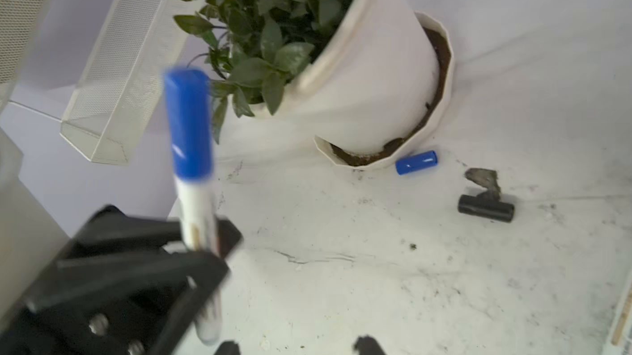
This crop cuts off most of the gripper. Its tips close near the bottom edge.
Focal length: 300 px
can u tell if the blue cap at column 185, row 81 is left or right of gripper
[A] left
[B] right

A

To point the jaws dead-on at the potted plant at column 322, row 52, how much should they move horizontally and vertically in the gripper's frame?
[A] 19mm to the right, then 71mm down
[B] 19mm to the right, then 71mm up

B

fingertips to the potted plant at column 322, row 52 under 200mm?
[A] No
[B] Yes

B

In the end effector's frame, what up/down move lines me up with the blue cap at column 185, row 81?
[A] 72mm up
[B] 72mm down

A

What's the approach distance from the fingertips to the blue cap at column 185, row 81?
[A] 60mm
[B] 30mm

B

